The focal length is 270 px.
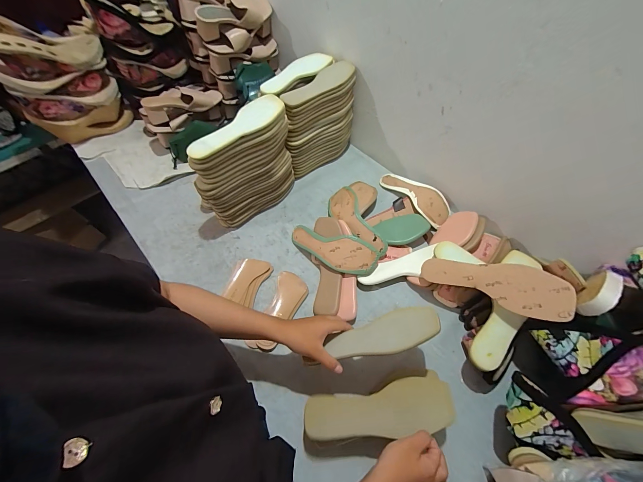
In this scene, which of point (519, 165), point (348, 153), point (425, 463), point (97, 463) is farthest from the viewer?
point (348, 153)

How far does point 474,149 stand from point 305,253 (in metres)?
0.456

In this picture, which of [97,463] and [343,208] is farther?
[343,208]

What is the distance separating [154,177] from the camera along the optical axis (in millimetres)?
796

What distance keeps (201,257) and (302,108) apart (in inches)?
17.57

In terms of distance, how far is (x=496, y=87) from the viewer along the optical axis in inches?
20.40

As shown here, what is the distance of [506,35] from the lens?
0.467 metres

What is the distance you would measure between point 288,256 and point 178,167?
46.2 centimetres

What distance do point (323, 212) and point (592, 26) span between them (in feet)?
1.903

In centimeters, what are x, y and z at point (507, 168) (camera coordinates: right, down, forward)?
(39.7, -15.6, 58.2)

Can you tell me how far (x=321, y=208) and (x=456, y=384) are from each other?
20.34 inches

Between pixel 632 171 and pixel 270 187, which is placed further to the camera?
pixel 270 187

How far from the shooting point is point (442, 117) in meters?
0.630

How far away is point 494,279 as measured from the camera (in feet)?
1.664

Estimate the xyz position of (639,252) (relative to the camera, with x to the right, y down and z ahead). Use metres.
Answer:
(0.556, 0.020, 0.475)

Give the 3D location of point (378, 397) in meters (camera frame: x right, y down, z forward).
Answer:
(0.095, 0.261, 0.453)

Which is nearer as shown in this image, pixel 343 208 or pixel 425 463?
pixel 425 463

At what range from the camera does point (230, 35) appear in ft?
2.619

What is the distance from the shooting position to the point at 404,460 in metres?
0.371

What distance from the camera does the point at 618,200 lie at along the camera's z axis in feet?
1.579

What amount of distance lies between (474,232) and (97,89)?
53.63 inches

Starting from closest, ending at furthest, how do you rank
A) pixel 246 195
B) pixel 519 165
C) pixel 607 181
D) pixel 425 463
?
pixel 425 463 < pixel 607 181 < pixel 519 165 < pixel 246 195

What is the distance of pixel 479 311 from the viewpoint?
0.567 m
